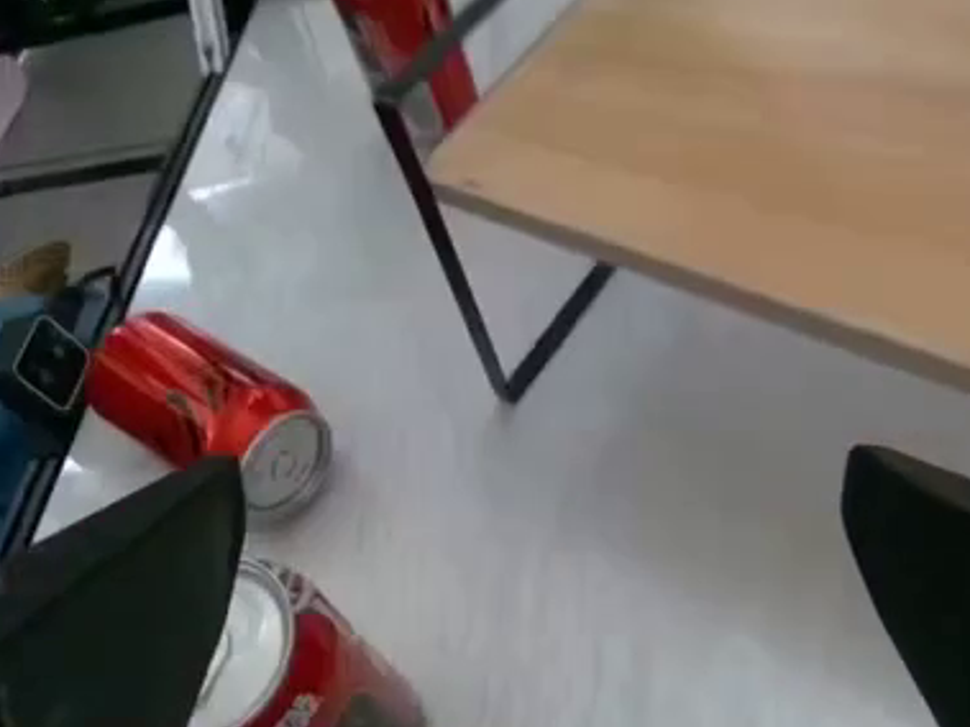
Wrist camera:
Moving straight along its axis, the tool tip reaches the level of the red Coke can near (x=390, y=1) after 0.41 m.
For a straight-on approach to the red Coke can near (x=390, y=1), shift the end effector 0.06 m to the left and 0.08 m up.
